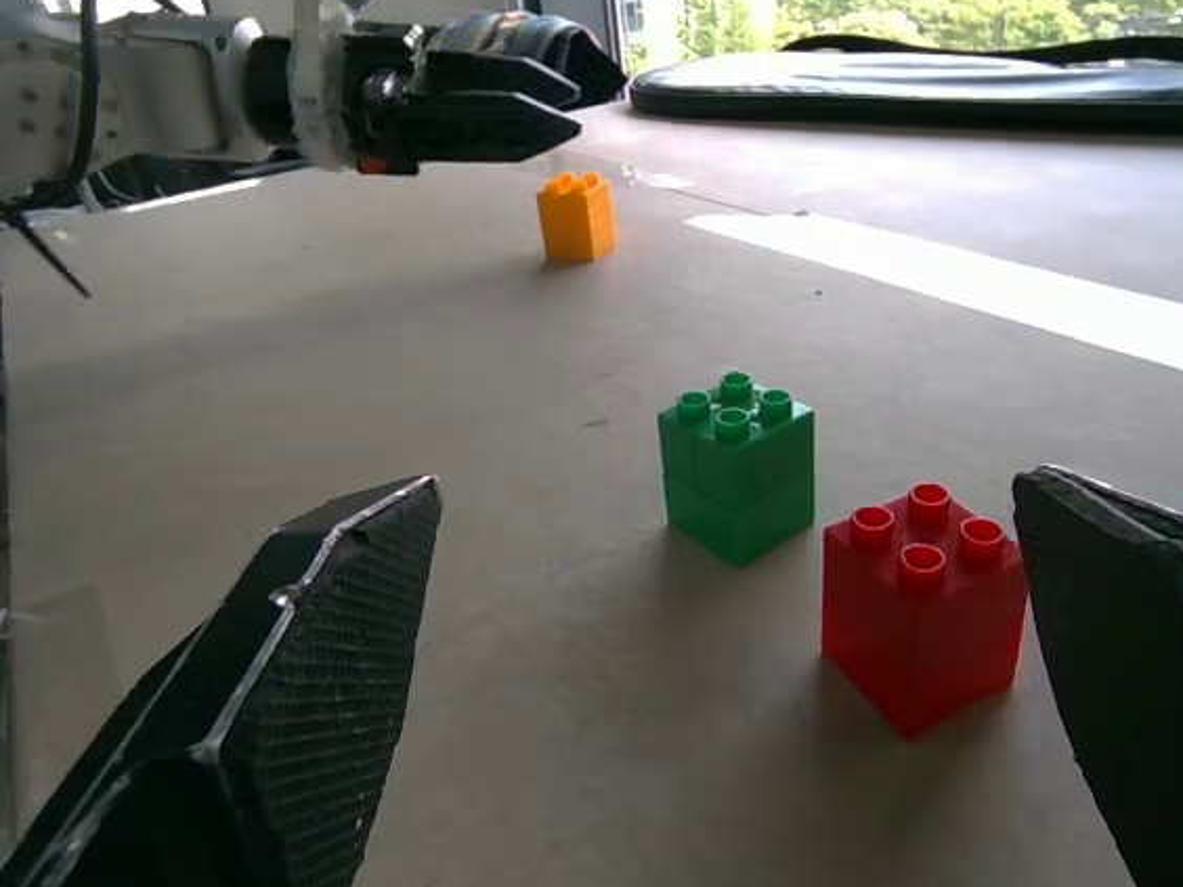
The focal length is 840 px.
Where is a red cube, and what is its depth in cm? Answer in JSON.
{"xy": [926, 575], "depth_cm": 15.7}
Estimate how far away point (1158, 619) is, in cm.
7.0
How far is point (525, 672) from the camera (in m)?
0.200
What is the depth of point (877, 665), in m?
0.173
